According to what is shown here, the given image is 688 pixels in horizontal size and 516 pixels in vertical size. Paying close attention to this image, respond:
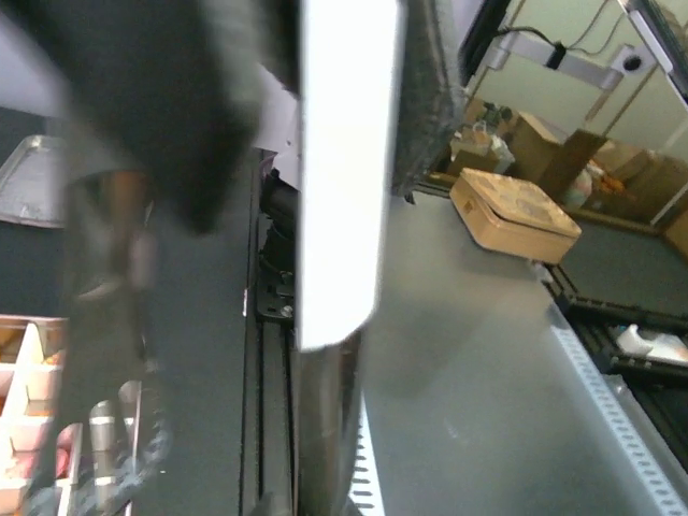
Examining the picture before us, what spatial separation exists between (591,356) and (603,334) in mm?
79

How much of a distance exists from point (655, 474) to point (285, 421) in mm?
445

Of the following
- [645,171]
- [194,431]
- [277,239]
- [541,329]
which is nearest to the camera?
[194,431]

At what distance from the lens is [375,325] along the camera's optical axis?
594 mm

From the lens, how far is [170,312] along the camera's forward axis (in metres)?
0.498

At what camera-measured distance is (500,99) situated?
10.752 feet

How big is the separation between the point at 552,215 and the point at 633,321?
0.222 metres

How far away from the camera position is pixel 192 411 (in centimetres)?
42.1

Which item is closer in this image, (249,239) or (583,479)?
(583,479)

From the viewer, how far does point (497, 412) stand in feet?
1.815

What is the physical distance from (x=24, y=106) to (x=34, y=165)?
20.1 centimetres

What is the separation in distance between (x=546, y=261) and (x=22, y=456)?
0.834 meters

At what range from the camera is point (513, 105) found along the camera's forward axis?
10.791ft

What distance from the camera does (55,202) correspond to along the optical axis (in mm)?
554

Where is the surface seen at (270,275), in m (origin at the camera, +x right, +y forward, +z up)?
(-0.092, 0.577, -0.022)

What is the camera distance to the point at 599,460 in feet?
1.814

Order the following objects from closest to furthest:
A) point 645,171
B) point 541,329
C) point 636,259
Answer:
point 541,329
point 636,259
point 645,171

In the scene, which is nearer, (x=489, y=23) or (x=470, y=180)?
(x=489, y=23)

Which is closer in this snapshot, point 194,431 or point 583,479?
point 194,431

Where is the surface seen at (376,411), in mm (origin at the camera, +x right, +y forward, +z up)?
(33, 493, -161)

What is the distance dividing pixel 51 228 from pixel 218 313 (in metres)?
0.227

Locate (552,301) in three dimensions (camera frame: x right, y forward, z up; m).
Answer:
(0.335, 0.784, -0.071)

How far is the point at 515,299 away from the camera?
0.753 meters
